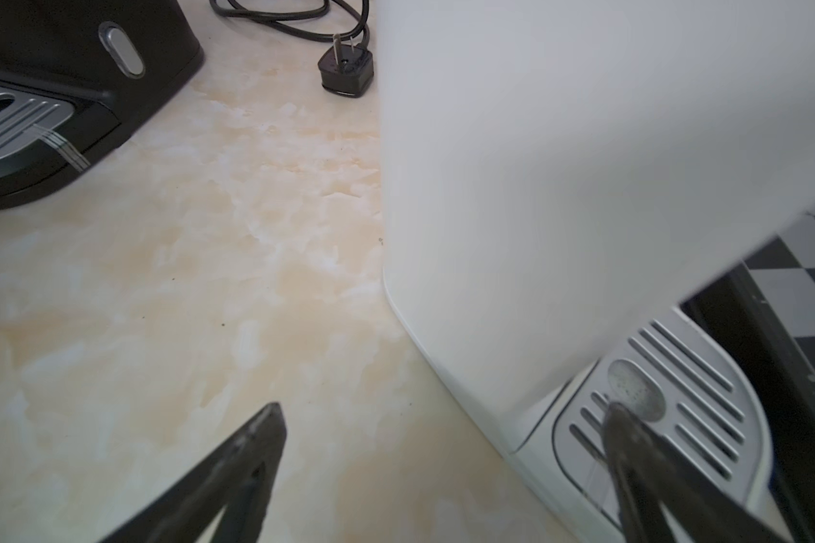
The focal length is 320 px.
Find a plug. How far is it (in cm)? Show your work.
Location: (345, 64)
Edge pixels: (333, 92), (358, 45)
Apparent size = sqrt((358 - 333)**2 + (92 - 45)**2) = 53 px
Physical size ~ 4.4 cm
Depth = focal length * physical size / apparent size = 320 * 4.4 / 53 = 26.6 cm
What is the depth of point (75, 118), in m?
0.211
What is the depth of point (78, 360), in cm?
15.9
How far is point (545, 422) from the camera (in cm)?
13.7
